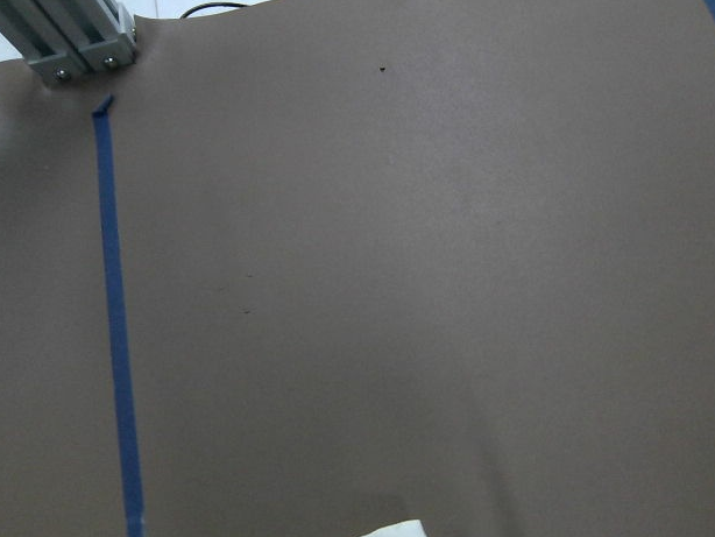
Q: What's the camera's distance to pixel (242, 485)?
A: Approx. 27.4 centimeters
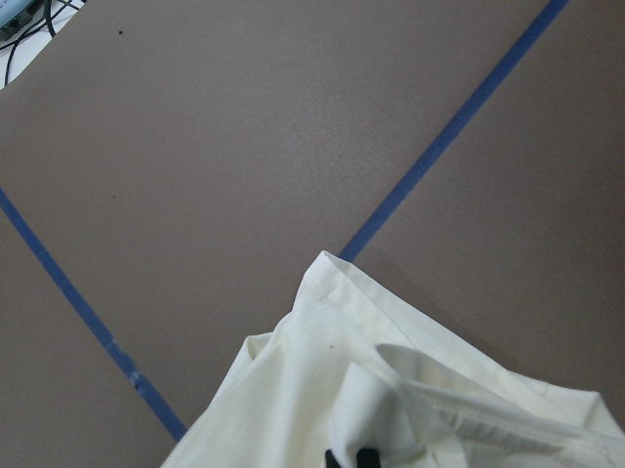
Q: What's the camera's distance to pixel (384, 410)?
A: Approx. 17.1 centimeters
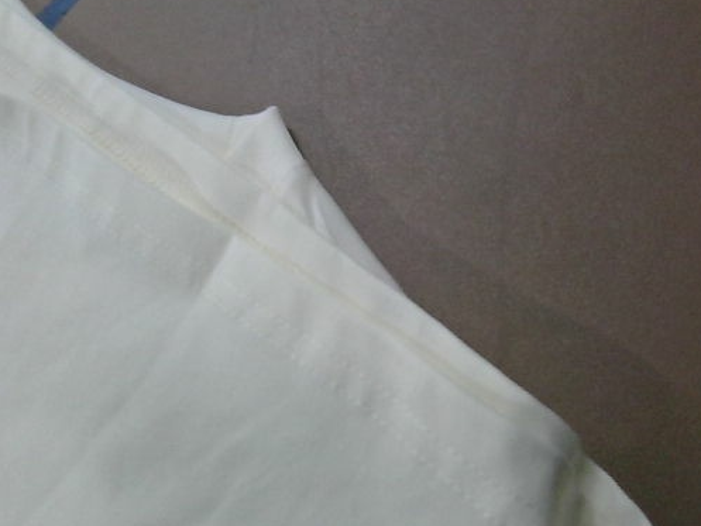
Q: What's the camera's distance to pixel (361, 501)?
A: Approx. 16.2 centimeters
